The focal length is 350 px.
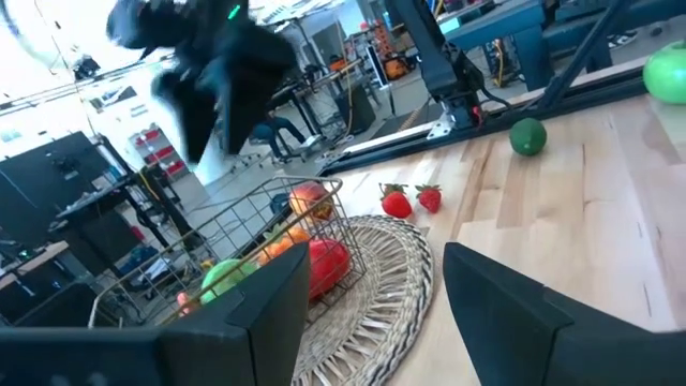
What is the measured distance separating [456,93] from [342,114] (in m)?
3.955

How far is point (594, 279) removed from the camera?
28.2 cm

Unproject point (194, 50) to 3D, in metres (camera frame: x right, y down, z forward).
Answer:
(-0.137, -0.133, 0.311)

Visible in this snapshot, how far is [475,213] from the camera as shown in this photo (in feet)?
1.446

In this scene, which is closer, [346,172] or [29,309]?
[346,172]

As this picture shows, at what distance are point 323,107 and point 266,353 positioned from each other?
4745 mm

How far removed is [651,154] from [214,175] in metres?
5.043

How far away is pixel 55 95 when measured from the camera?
4246 mm

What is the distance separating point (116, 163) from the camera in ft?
10.260

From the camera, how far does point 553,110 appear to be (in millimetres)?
571

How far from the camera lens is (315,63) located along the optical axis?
4600 mm

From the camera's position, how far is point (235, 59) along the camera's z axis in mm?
269

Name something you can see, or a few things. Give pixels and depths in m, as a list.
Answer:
- bright apple (667,76): 0.435 m

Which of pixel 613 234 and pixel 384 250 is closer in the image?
pixel 613 234

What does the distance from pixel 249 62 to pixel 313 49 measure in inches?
184.20

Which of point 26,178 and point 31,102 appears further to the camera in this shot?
point 31,102

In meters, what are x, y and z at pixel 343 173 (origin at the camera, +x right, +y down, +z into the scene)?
(-0.006, -0.058, 0.821)

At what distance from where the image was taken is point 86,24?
4.392 m
